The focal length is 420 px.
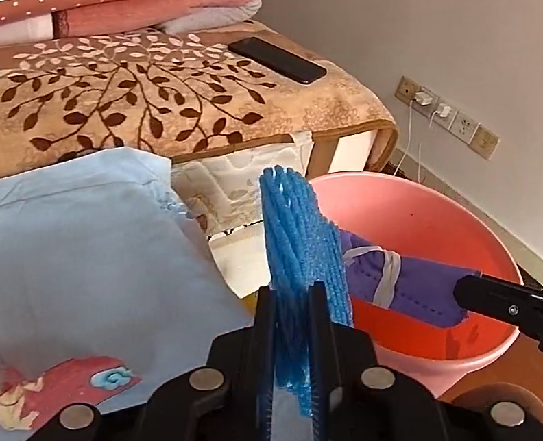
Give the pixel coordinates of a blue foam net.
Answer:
[299,259]

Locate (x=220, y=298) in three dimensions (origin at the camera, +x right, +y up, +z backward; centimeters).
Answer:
(-3.5, -5.4, -28.7)

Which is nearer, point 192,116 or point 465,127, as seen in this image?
point 192,116

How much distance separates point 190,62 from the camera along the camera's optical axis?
1.822ft

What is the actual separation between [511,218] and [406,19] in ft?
2.582

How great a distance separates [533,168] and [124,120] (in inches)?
47.83

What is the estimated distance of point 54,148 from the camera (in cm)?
37.9

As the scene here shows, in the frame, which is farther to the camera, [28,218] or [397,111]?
[397,111]

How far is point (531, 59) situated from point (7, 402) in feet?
4.588

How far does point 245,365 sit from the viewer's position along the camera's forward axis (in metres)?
0.085

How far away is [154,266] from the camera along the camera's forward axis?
303mm

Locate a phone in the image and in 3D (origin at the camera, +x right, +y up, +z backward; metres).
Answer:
[279, 60], at (0.011, 0.247, -0.622)

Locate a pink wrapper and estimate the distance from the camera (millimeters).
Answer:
[70, 382], 193 millimeters

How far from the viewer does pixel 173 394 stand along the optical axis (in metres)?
0.072

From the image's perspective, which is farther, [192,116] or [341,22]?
[341,22]

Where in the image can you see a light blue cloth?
(29, 231)

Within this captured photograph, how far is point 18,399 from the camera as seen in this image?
6.94 inches

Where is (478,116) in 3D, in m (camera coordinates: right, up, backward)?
(0.680, 0.334, -1.239)

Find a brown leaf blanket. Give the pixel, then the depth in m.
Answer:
(83, 108), 0.420 m

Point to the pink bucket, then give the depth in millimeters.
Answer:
(433, 211), 407 millimeters

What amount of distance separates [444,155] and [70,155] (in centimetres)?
128.6

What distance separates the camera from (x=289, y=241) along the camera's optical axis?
13.6cm

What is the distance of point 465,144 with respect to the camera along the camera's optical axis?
130.5 centimetres
